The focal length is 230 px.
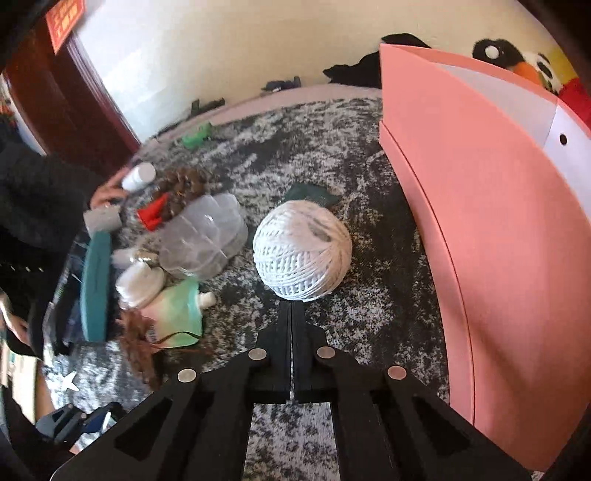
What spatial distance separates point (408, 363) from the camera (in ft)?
0.402

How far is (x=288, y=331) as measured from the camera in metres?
0.094

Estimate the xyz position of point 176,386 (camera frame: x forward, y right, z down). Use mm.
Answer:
(57, -37, 43)

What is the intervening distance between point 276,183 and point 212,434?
0.227 m

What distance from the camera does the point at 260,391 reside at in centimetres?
6.3

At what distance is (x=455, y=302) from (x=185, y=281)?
214 mm

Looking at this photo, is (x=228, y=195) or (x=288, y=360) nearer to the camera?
(x=288, y=360)

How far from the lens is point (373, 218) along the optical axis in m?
0.186

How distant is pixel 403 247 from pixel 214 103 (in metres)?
0.629

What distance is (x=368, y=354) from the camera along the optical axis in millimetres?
133

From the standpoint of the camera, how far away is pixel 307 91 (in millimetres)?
384

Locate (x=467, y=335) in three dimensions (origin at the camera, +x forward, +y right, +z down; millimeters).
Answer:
(92, 99, 47)

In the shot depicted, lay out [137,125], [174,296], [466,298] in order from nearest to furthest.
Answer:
1. [466,298]
2. [174,296]
3. [137,125]

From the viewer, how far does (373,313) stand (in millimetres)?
148

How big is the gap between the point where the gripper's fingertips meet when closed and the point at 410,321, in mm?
83

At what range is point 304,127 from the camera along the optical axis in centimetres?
28.7

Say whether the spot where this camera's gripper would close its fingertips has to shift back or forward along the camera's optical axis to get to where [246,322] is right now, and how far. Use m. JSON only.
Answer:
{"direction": "forward", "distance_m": 0.036}

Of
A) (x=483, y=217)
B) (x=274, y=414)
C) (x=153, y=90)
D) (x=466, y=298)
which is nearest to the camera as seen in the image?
(x=483, y=217)

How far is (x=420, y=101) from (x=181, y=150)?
0.407m

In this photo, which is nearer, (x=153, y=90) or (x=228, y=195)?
(x=228, y=195)

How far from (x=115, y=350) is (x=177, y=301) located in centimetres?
11.3

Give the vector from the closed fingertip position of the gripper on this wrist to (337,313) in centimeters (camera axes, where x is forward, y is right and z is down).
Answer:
(2.4, 3.2, 0.7)

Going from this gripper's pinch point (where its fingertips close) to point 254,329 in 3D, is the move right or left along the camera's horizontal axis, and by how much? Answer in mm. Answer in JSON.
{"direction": "left", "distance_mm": 28}

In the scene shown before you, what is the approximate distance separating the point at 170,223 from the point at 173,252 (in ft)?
0.141

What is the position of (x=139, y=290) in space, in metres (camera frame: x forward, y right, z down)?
(0.175, -0.140, 0.036)

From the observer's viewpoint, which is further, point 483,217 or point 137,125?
point 137,125

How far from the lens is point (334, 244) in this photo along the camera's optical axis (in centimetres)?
13.1
